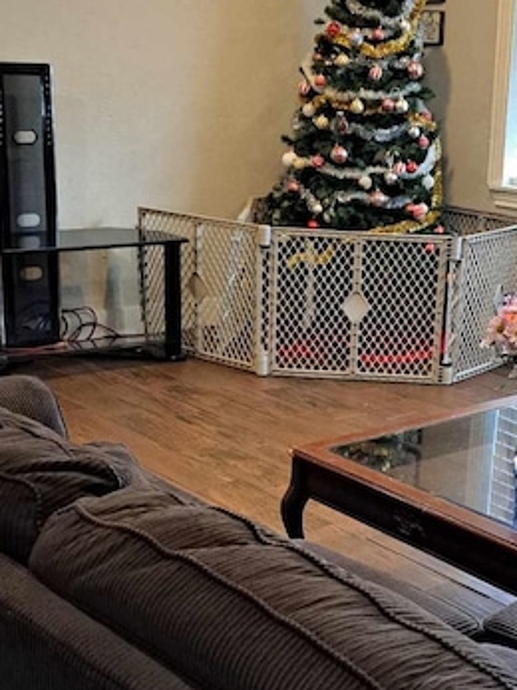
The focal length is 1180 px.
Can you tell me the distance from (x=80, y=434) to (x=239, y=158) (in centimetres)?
224

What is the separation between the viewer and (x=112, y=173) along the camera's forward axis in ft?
18.5

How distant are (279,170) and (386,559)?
3349 mm

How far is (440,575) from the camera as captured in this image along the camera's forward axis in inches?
125

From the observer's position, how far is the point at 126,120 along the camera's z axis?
564 cm

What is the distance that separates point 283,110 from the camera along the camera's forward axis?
20.3 feet

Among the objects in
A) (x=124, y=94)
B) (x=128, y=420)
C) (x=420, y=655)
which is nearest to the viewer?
(x=420, y=655)

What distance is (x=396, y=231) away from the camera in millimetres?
5336

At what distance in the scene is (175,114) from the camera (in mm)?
5802

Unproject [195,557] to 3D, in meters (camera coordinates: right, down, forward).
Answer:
(-0.07, 0.23, 1.25)

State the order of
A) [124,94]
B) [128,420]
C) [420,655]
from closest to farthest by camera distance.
[420,655] → [128,420] → [124,94]

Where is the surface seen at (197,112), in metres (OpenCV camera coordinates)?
(-0.29, -1.12, 5.88)

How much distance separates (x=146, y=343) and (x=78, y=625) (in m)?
4.41

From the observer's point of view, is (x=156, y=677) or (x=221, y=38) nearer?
(x=156, y=677)

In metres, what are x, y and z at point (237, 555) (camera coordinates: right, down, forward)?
(-0.02, 0.23, 1.26)

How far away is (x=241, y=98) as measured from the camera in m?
6.03

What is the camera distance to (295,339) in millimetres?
5251

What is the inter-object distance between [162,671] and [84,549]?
22 centimetres

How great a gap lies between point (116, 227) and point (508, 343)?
123 inches

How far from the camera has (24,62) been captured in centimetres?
525

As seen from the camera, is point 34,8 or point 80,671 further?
point 34,8

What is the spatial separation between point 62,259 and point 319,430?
174 centimetres

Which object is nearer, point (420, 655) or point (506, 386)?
point (420, 655)
